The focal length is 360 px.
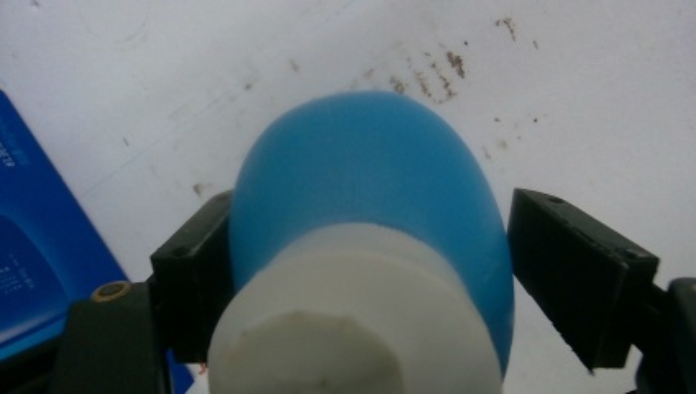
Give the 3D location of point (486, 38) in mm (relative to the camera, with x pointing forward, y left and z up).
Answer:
(199, -78, 89)

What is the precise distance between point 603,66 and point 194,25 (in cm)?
23.8

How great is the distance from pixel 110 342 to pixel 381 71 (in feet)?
0.62

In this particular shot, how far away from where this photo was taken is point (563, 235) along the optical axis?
3.23 inches

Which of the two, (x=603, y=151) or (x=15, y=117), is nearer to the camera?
(x=603, y=151)

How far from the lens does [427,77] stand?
0.679 ft

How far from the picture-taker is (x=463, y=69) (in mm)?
204

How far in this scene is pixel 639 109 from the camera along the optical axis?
0.20 meters

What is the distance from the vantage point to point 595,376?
9.05 inches

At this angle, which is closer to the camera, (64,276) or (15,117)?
(64,276)

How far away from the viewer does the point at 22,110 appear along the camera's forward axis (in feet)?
0.79

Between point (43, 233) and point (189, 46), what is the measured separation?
145 mm

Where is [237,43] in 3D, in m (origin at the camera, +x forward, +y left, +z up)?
(0.216, 0.067, 0.094)

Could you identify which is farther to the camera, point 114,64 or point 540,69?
point 114,64

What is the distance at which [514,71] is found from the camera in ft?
0.66

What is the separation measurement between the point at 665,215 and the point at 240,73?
0.27 m

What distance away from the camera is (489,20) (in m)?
0.20
